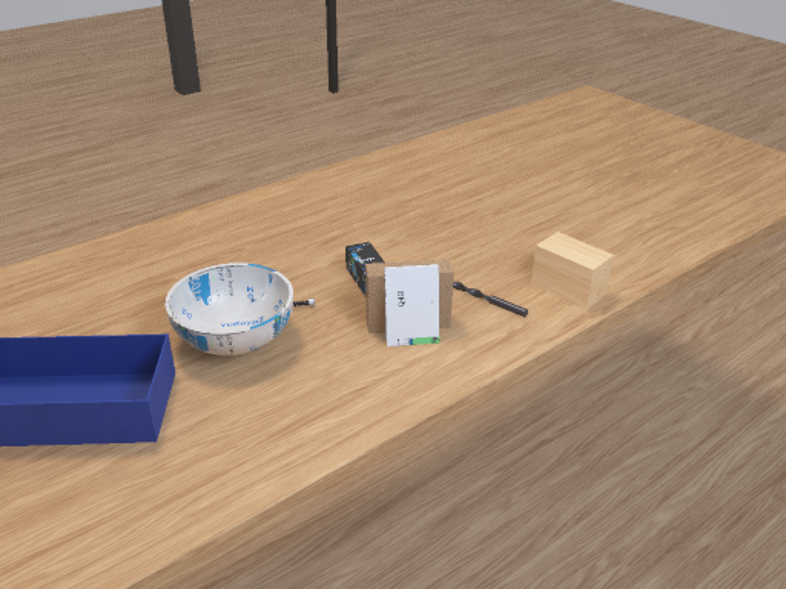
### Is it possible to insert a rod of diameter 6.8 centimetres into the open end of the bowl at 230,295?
yes

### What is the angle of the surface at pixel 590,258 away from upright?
89 degrees

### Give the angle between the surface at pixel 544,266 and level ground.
90 degrees

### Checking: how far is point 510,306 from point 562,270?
8.6 centimetres

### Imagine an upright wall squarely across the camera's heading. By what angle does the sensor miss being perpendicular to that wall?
56 degrees

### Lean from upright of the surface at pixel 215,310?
50 degrees

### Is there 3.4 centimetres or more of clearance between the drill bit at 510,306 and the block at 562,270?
yes

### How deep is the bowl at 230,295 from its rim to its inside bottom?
5.8 centimetres

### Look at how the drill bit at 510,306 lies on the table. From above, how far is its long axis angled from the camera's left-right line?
37 degrees

